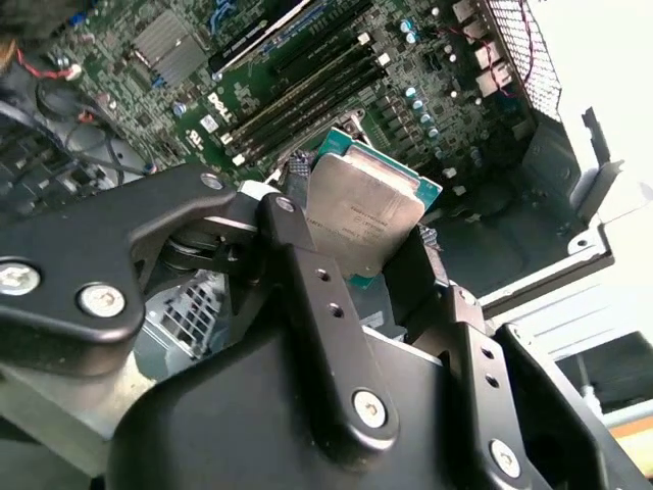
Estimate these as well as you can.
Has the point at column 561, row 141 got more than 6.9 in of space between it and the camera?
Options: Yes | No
Yes
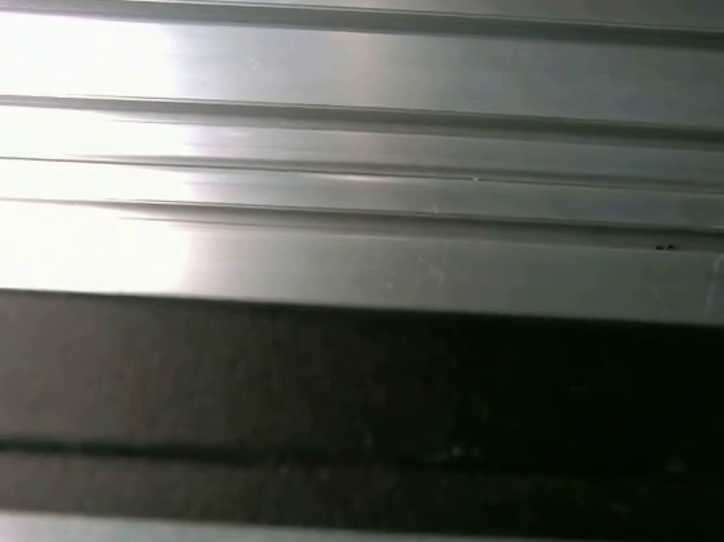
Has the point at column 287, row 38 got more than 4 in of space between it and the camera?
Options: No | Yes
Yes
